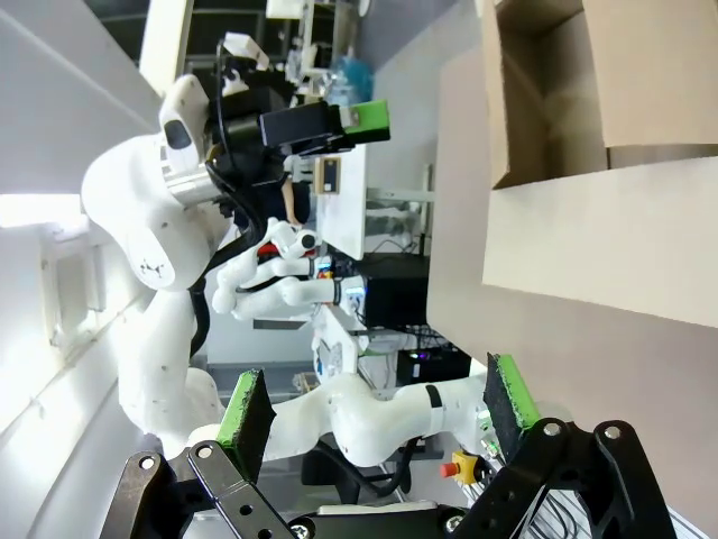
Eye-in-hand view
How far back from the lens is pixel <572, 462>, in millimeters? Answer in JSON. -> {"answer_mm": 89}
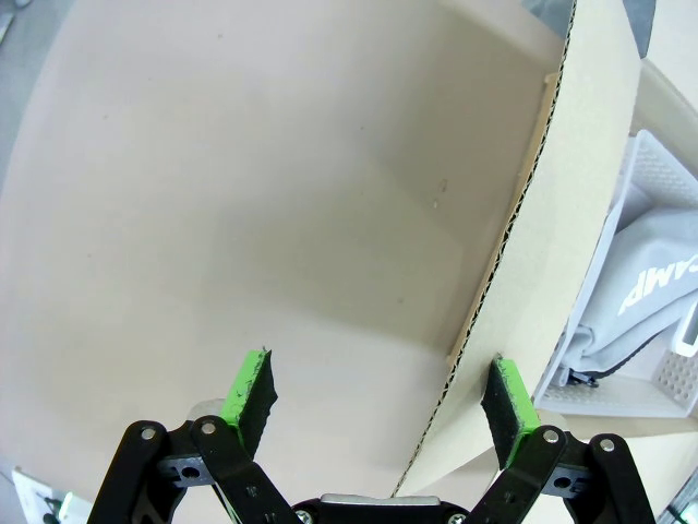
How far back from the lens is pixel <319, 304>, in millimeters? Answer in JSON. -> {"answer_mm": 289}
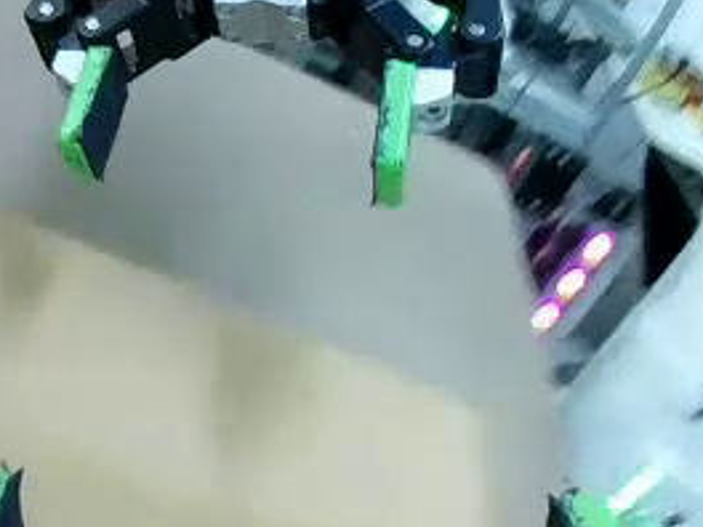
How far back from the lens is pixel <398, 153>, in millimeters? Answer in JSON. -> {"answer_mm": 264}
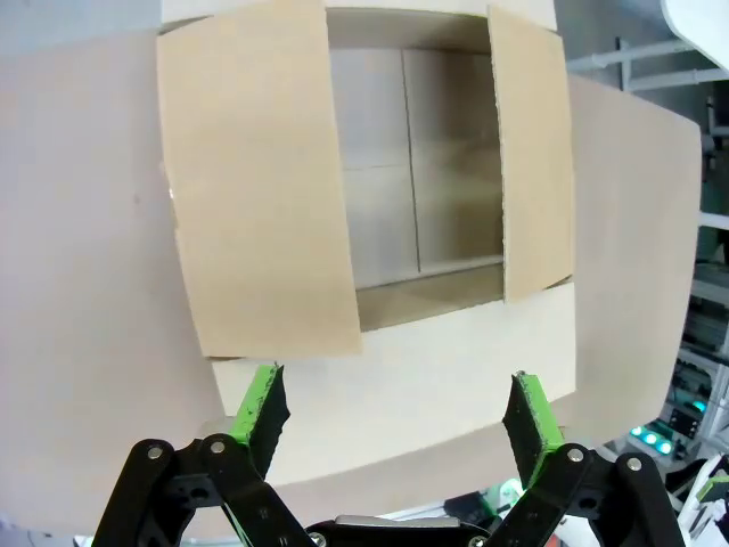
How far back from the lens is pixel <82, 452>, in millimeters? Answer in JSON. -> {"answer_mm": 365}
